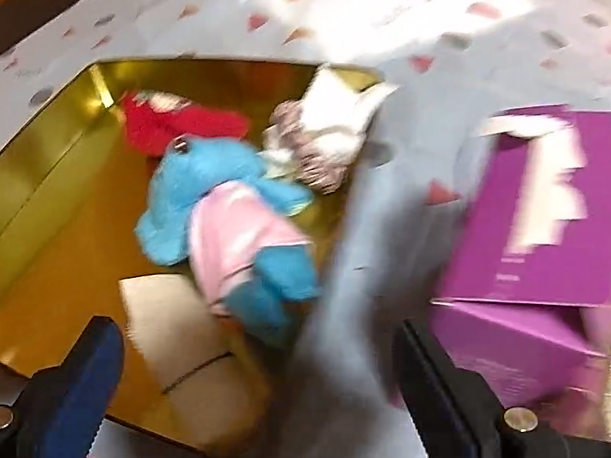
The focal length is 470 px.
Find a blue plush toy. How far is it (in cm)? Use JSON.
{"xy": [256, 266], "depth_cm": 21.1}
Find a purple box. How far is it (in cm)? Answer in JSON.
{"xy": [534, 318], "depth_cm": 12.5}
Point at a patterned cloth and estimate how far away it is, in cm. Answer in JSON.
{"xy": [482, 12], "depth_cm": 45.7}
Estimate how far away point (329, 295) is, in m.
0.27
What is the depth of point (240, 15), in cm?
52.4
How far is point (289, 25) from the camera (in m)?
0.48
